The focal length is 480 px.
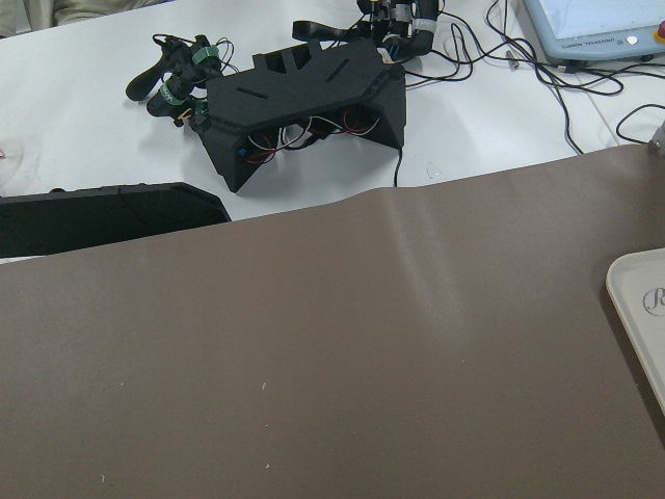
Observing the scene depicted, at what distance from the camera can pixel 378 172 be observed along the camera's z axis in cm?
71.6

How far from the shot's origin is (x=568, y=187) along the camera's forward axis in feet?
1.748

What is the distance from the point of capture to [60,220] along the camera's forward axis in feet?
1.953

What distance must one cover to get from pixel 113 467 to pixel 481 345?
0.359 metres

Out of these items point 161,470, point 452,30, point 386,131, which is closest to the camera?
point 161,470

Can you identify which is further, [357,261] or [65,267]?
[65,267]

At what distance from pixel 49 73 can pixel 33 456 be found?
2.588 ft

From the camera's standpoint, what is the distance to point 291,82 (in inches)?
25.60

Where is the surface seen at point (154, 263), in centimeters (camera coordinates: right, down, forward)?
(-20.4, 1.3, 55.3)

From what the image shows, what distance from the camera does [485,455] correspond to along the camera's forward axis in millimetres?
408

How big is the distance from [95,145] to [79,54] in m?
0.280

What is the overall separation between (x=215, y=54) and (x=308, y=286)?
17.94 inches

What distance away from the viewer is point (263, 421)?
1.466 feet

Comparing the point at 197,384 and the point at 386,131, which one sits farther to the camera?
the point at 386,131

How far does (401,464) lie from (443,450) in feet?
0.123

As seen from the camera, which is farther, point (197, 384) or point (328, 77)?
point (328, 77)

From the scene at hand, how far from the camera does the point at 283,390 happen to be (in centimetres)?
45.9

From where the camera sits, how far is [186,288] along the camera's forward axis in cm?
53.1

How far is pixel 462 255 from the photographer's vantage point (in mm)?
508

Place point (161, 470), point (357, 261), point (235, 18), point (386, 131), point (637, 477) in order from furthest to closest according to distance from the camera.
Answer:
1. point (235, 18)
2. point (386, 131)
3. point (357, 261)
4. point (161, 470)
5. point (637, 477)

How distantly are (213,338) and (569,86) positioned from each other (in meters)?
0.656

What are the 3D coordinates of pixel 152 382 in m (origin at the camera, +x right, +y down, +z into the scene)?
(-0.180, 0.129, 0.481)

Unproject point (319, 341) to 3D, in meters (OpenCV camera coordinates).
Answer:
(-0.013, 0.089, 0.480)
